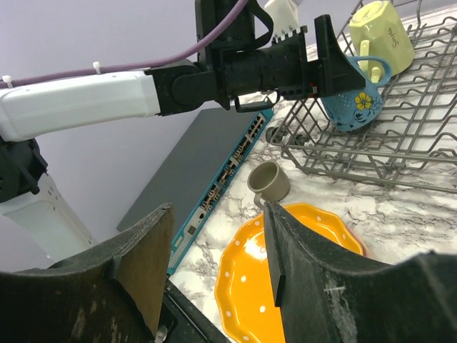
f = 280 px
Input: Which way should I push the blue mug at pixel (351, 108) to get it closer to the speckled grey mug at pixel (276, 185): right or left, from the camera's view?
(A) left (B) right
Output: (A)
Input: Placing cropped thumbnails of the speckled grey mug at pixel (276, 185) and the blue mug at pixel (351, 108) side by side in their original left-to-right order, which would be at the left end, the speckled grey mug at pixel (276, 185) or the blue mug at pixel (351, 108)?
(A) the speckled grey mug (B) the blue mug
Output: (A)
